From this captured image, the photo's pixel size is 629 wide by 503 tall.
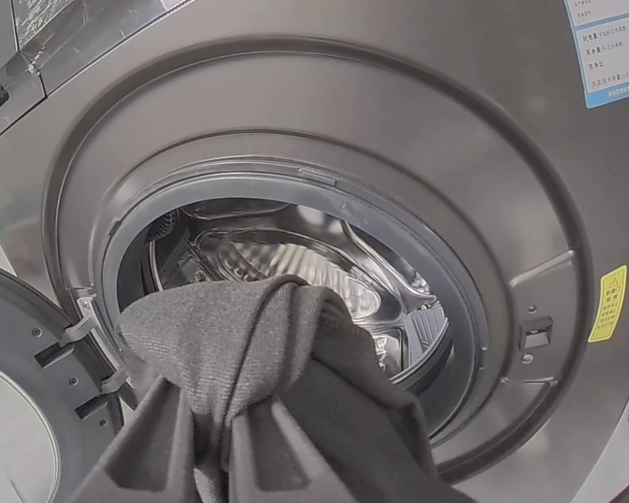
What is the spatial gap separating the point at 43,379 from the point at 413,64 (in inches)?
15.99

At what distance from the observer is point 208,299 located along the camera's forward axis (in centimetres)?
7.7

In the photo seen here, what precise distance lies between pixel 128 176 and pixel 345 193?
6.10 inches

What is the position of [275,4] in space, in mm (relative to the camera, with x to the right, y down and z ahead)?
(-12, -119, 137)

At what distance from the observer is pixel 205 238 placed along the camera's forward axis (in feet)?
1.981

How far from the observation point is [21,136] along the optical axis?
0.199 metres

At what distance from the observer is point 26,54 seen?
0.501 ft

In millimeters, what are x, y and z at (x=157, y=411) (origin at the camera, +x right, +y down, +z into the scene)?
(-31, 36, 65)

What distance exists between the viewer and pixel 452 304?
0.219 metres

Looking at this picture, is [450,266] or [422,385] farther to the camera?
[422,385]

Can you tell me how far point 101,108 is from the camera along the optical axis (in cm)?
18.3

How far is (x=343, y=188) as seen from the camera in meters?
0.191

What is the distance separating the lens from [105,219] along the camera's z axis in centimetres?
24.1

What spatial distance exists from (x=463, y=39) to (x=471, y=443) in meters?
0.308

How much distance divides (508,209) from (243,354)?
17.5cm

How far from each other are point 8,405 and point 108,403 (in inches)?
4.35

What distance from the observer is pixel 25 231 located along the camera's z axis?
0.262 m

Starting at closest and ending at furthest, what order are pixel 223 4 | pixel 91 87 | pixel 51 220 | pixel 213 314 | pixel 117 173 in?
pixel 213 314
pixel 223 4
pixel 91 87
pixel 117 173
pixel 51 220

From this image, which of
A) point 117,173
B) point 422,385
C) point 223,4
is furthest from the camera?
point 422,385

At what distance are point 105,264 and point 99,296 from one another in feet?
0.179

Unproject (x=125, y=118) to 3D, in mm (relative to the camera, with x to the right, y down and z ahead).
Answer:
(-124, -88, 189)

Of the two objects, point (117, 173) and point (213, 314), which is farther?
point (117, 173)

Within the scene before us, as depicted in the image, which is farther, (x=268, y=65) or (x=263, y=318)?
(x=268, y=65)
